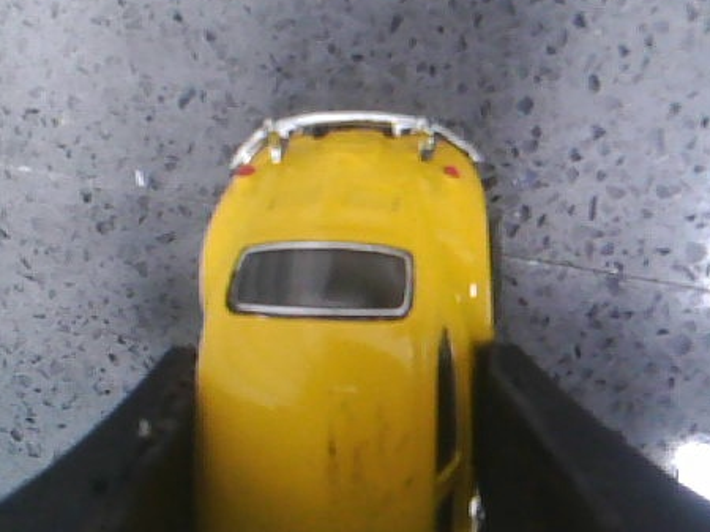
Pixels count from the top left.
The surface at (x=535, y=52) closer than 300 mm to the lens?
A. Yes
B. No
A
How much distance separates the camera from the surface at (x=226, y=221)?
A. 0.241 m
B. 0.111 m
B
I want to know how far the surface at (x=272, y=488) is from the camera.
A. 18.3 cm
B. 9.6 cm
B
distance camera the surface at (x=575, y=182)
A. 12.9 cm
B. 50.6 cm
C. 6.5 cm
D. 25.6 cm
A
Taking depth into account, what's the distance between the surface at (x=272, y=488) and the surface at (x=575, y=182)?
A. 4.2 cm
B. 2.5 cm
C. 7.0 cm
C
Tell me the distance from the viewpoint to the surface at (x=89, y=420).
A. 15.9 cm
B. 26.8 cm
A
